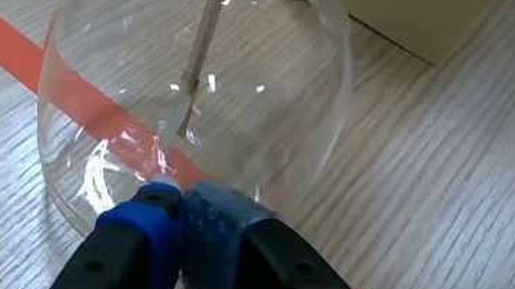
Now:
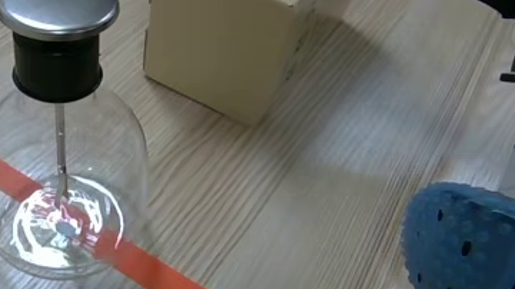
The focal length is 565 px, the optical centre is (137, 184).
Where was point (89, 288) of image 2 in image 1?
hidden
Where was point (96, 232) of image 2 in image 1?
hidden
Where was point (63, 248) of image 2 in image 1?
hidden
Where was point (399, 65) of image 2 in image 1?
out of view
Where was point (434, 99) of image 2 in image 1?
out of view
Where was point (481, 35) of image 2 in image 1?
out of view
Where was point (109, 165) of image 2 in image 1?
[301, 85]
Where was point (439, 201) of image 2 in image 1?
on the gripper
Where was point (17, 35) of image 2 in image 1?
out of view
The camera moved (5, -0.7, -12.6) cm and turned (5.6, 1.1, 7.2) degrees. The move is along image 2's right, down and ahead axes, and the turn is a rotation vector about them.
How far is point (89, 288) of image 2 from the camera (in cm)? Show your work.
Match in image 1: hidden, so can't triangulate
Depth by eye ≈ 31.6 cm
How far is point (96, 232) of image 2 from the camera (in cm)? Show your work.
Match in image 1: hidden, so can't triangulate
Depth by eye ≈ 29.2 cm
